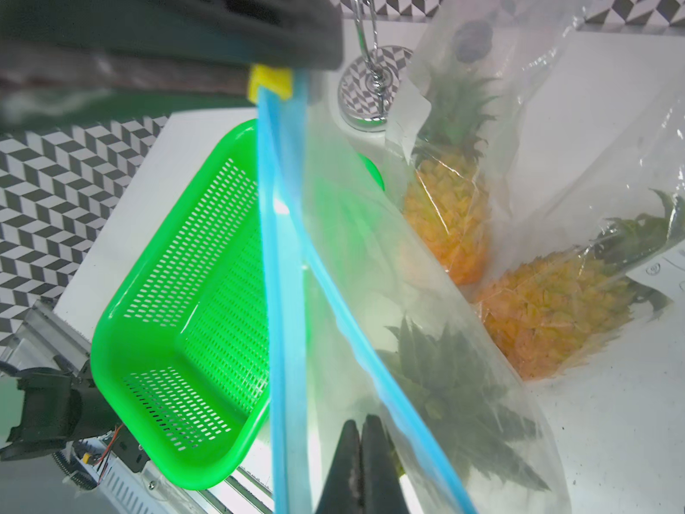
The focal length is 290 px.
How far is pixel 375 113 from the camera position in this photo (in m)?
0.450

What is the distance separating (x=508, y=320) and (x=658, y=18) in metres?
0.427

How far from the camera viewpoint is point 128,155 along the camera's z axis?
608 millimetres

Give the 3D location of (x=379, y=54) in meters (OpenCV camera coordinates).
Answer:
(0.061, -0.309, 0.484)

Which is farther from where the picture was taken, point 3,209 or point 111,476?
point 3,209

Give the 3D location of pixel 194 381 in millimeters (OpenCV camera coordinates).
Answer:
(-204, 161, 392)

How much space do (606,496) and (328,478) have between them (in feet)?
1.115

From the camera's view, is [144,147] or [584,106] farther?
[144,147]

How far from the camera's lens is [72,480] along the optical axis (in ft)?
1.324

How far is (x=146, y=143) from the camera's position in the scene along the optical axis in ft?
2.074

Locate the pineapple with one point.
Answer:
[447,388]

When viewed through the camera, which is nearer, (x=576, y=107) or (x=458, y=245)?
(x=458, y=245)

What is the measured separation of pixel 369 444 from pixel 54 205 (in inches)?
28.48

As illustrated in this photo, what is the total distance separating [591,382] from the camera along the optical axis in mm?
278

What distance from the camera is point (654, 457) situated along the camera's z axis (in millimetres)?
251

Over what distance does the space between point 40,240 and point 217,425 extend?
50.1 cm

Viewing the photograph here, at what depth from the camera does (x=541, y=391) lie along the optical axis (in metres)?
0.287

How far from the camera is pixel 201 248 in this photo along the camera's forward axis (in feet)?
1.372
